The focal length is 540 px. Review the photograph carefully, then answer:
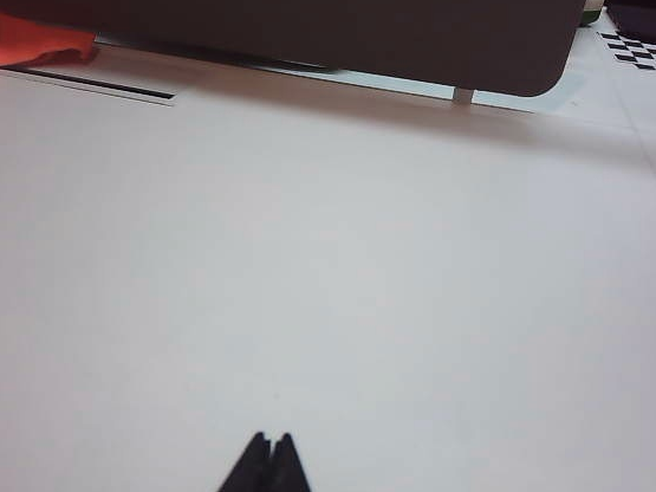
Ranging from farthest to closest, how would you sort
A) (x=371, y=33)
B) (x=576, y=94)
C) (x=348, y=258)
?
1. (x=576, y=94)
2. (x=371, y=33)
3. (x=348, y=258)

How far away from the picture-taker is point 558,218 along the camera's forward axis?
462 mm

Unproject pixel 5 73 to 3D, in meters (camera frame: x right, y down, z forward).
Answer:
(-0.380, -0.203, 0.635)

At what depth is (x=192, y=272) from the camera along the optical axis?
1.210 ft

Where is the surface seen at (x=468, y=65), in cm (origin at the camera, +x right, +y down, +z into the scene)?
(16.3, -20.9, 62.6)

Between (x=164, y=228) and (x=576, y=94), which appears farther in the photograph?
(x=576, y=94)

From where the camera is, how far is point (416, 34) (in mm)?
619

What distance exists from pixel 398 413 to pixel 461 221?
0.678 ft

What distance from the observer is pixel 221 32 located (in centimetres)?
68.1

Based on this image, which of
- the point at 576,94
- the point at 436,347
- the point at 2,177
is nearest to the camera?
the point at 436,347

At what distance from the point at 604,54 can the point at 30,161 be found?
853mm

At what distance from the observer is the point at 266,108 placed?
608mm

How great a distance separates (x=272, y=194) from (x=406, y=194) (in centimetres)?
11.8

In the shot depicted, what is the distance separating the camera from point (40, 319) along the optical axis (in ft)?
1.063

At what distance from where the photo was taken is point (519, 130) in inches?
23.94

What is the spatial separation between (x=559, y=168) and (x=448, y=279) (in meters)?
0.234

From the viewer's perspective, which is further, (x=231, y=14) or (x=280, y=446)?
(x=231, y=14)

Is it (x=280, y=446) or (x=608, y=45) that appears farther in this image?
(x=608, y=45)

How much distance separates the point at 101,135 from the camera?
0.525 m

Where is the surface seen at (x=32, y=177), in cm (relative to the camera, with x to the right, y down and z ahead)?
(-24.8, -5.7, 45.3)

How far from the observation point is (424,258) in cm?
40.2

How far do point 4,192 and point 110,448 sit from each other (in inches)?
10.73

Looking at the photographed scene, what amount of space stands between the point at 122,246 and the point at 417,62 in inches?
16.47
